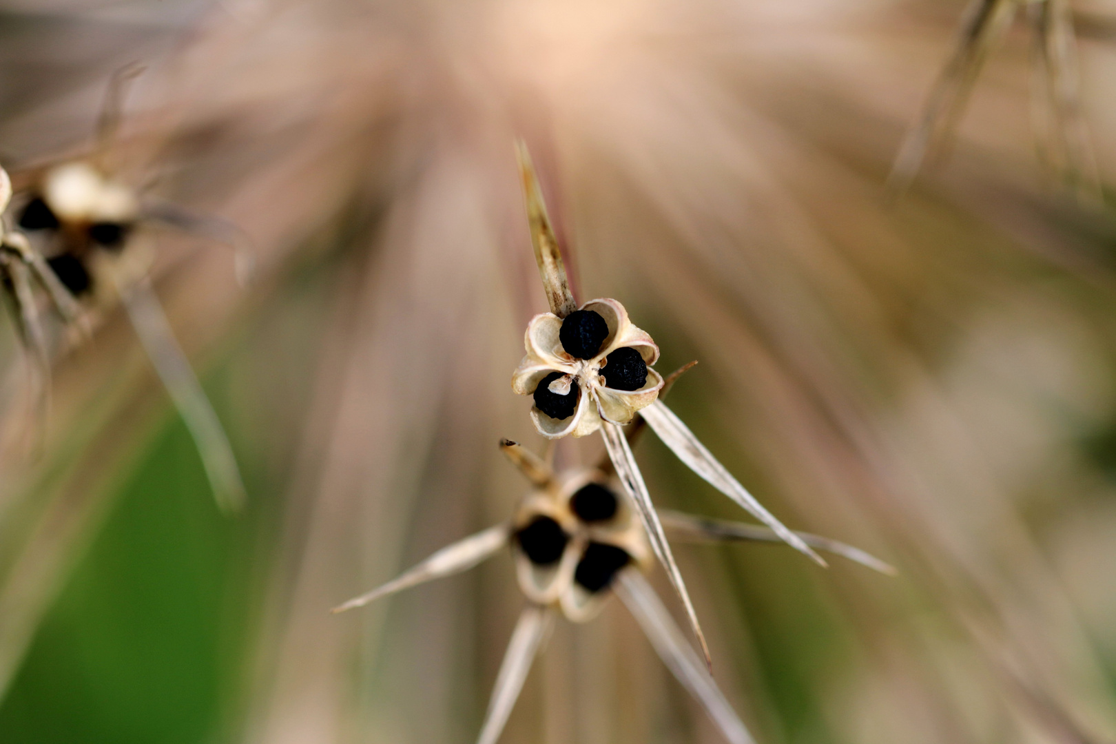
longest side of the pointed dry spike at (649,522) - 1.2 cm.
the cream papery capsule at (610,392) width (real) - 0.6 cm.
the cream papery capsule at (610,392) longest dimension - 2.5 cm.
